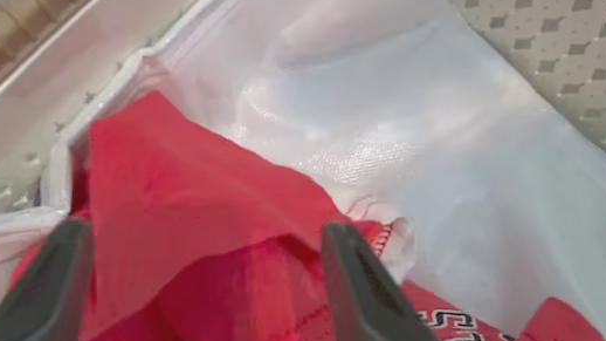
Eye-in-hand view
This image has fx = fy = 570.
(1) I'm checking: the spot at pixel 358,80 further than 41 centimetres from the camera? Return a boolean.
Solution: False
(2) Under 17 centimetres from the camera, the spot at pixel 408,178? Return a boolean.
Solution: False
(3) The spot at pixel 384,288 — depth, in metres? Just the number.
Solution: 0.098
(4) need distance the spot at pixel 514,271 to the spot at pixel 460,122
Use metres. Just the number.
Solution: 0.065
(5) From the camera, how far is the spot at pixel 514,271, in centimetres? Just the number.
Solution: 24.3
